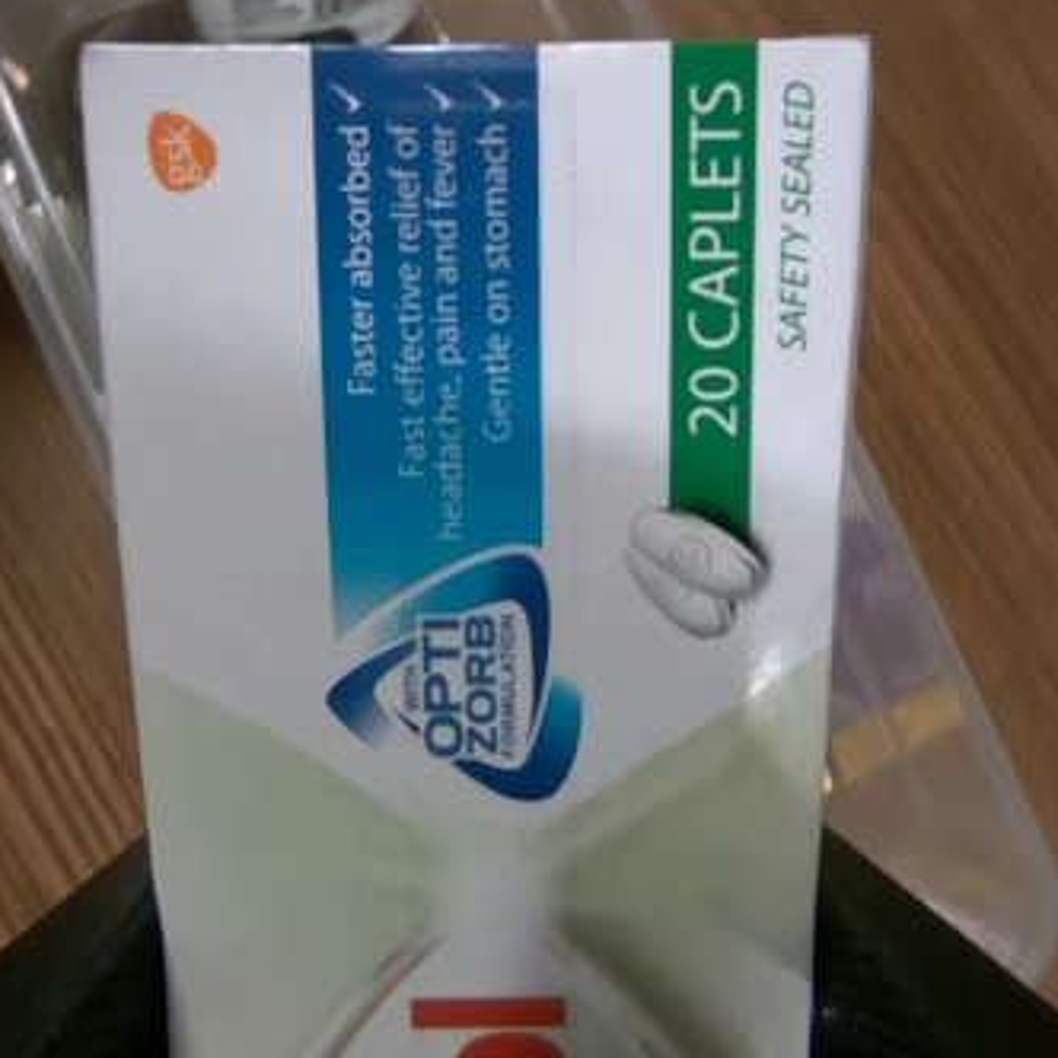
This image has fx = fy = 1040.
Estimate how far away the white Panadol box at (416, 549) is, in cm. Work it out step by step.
True size ≈ 4.9 cm
Edge pixels: (122, 549), (836, 549)
Size in pixels = 836 - 122 = 714 px
Depth = focal length * true size / size in pixels = 1040 * 4.9 / 714 = 7.1 cm
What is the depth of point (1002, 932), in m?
0.297
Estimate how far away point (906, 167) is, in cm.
32.4
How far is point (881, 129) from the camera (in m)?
0.325
